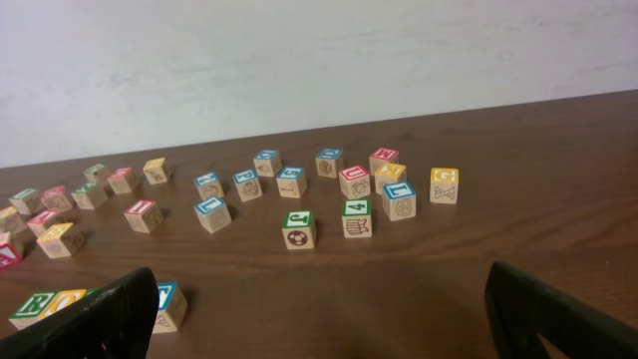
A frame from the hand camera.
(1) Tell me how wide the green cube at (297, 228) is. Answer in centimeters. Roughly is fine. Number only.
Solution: 3
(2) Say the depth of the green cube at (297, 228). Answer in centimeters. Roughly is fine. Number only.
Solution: 34
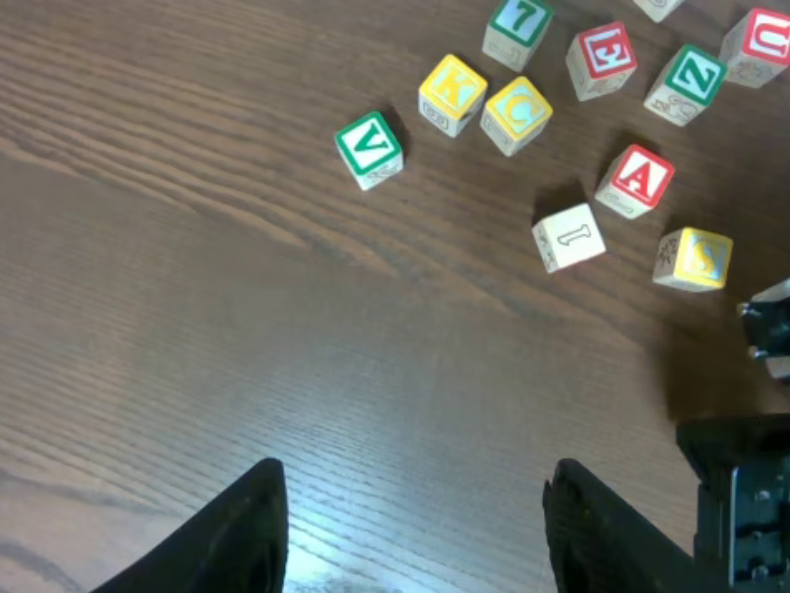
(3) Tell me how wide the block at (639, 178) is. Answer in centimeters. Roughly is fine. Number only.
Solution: 3
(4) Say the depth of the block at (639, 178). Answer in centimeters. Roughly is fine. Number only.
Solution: 31
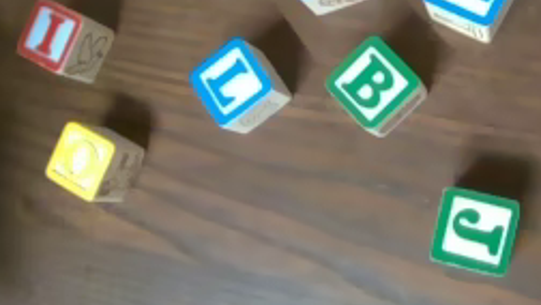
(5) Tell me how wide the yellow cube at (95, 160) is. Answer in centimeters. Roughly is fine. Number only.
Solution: 4
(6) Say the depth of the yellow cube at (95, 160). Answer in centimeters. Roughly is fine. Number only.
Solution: 33
